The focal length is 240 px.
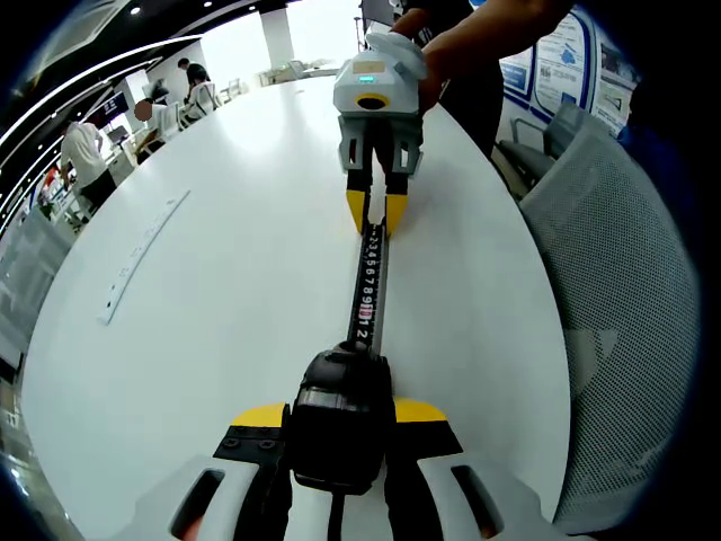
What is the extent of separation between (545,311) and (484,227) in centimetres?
12.7

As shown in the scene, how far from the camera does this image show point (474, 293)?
0.682ft

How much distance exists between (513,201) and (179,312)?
47.3 cm

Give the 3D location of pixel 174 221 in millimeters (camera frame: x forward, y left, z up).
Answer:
(318, 294, 107)

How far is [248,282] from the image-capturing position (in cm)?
23.3

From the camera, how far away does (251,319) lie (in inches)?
8.23

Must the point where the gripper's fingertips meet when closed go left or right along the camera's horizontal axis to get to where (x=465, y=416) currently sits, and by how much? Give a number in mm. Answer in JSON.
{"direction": "right", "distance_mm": 87}

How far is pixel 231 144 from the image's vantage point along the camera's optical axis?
48.1 cm

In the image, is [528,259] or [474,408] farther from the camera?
[528,259]

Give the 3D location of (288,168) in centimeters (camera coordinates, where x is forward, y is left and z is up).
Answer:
(36.0, 9.9, 19.4)

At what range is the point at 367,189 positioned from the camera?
0.235m

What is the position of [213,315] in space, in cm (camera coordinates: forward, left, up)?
(21.4, 13.6, -3.1)

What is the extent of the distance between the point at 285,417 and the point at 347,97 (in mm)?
217

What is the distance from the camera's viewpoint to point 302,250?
251mm

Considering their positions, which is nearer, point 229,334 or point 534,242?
point 229,334

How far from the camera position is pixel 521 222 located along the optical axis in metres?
0.261

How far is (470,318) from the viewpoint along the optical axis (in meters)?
0.195

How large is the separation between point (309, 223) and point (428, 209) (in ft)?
0.486

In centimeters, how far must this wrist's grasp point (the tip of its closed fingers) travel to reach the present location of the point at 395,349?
7.9

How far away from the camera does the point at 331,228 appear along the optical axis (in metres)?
0.268

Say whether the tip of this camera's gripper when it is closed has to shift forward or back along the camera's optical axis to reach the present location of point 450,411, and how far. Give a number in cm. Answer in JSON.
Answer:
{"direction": "forward", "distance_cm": 3.7}

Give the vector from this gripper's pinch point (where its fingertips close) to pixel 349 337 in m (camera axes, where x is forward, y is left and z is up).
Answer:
(0.074, 0.002, 0.016)

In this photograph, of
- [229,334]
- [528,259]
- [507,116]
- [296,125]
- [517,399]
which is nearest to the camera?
[517,399]

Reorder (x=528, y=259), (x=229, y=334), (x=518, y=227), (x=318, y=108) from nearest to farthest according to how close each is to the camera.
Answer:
(x=229, y=334) < (x=528, y=259) < (x=518, y=227) < (x=318, y=108)

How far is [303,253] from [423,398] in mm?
181

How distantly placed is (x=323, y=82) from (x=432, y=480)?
1.475 metres

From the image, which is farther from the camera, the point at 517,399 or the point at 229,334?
the point at 229,334
